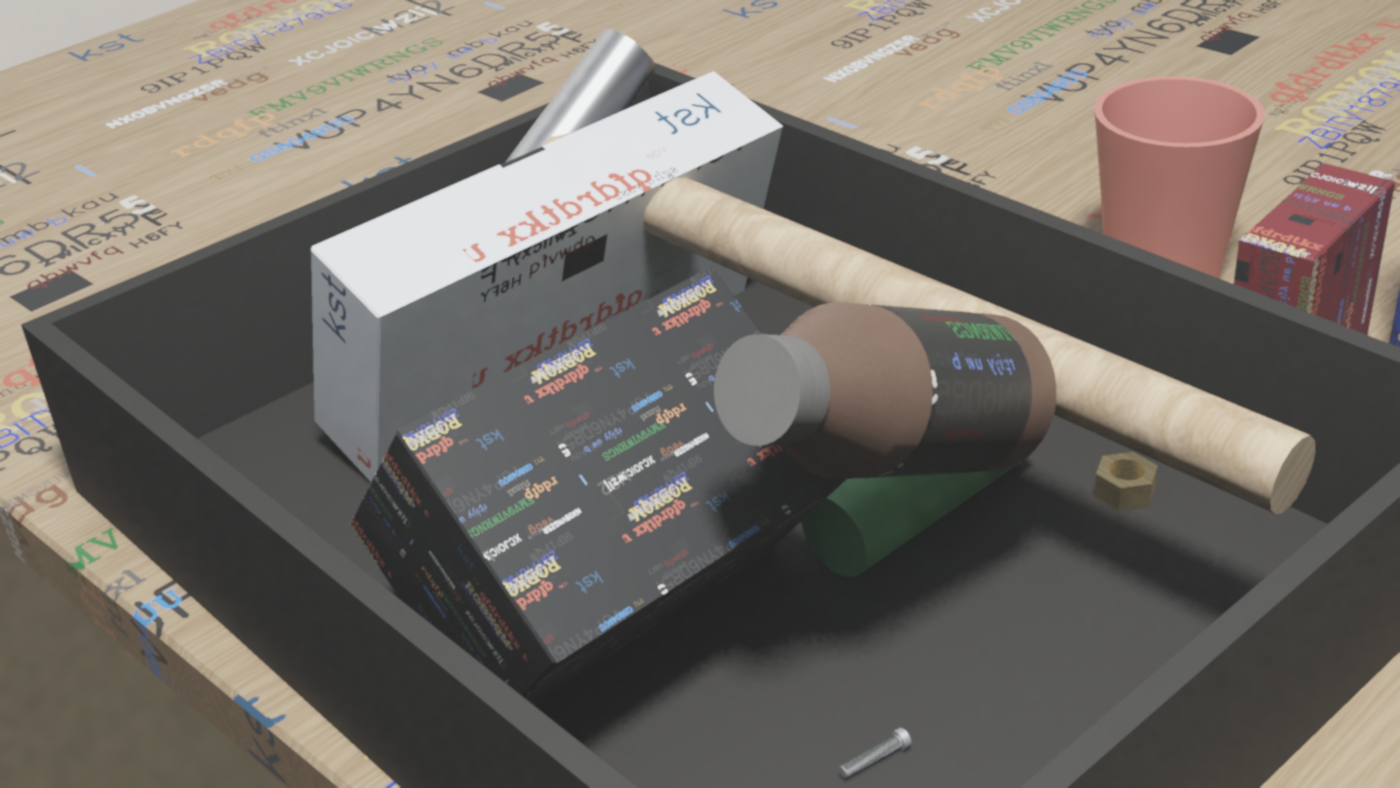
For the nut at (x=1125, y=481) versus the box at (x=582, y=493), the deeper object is the nut.
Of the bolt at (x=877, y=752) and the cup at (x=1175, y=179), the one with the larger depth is the cup.
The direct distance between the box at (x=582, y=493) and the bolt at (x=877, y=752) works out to 5 inches.
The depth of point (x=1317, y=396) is 22 inches.
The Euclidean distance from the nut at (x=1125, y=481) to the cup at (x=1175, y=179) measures 6 inches.
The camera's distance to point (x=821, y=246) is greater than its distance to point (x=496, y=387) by 4 inches.
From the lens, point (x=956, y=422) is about 20 inches away.
